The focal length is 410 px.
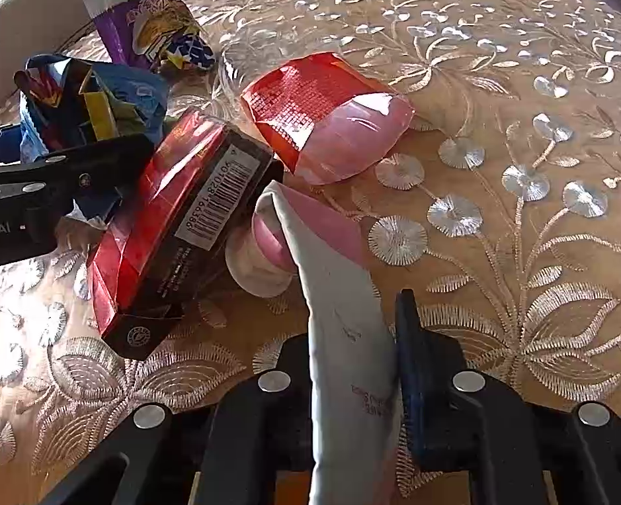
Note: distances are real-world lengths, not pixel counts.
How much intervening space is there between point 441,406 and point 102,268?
0.418ft

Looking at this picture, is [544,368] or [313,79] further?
[313,79]

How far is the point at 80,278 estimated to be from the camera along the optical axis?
18.8cm

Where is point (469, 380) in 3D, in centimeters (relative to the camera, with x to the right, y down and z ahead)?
(3.2, 2.8, 7.8)

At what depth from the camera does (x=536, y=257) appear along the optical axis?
5.97 inches

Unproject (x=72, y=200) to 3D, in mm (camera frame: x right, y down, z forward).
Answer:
(-84, -15, 124)

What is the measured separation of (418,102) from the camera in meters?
0.226

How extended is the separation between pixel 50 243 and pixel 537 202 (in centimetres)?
19.9

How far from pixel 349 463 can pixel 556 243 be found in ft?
0.440

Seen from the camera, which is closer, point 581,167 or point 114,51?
point 581,167

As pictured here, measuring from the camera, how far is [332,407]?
79 millimetres

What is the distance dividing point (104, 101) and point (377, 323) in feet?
0.448

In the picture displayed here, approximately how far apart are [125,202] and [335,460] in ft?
0.396

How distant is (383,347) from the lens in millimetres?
105

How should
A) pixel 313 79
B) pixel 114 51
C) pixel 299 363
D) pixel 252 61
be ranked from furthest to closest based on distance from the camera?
pixel 252 61
pixel 114 51
pixel 313 79
pixel 299 363

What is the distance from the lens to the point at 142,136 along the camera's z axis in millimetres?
149

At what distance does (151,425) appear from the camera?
0.071 meters

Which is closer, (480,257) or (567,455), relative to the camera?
(567,455)

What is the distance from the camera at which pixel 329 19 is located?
322 mm

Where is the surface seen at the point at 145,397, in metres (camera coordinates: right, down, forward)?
(-0.067, 0.058, 0.146)

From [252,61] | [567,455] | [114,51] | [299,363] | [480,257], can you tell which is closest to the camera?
[567,455]

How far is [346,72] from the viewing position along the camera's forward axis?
0.184m

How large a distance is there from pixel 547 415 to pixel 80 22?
732mm
